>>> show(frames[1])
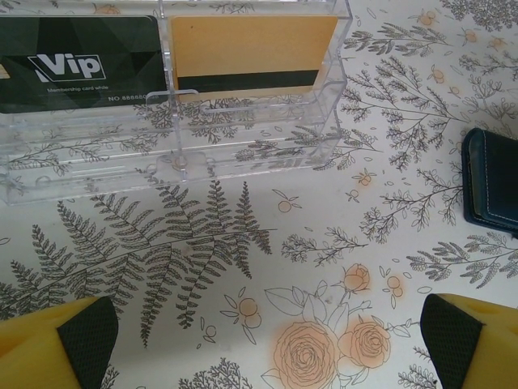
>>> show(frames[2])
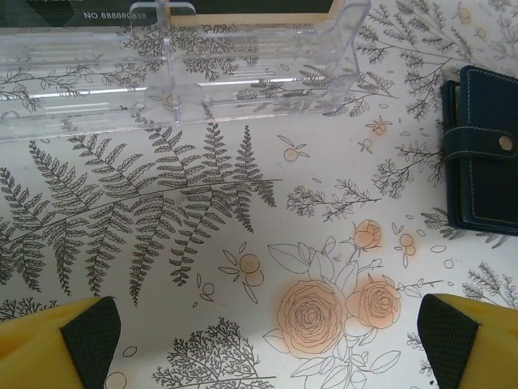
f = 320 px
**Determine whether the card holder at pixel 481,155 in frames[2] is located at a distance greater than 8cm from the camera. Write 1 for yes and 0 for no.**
1

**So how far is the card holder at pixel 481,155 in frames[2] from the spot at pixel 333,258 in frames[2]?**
about 11.2cm

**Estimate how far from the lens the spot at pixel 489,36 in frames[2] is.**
about 24.3cm

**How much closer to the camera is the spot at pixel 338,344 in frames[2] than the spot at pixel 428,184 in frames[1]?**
6.7cm

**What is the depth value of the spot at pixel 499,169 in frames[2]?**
about 19.3cm

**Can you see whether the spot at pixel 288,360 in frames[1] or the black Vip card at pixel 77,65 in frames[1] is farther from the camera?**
the spot at pixel 288,360 in frames[1]

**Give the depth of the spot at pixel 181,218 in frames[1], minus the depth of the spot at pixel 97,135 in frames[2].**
2.9cm

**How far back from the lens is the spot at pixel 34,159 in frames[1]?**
about 18.7cm

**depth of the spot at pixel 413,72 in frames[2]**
about 21.9cm

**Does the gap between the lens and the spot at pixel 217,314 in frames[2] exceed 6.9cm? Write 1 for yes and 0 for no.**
1

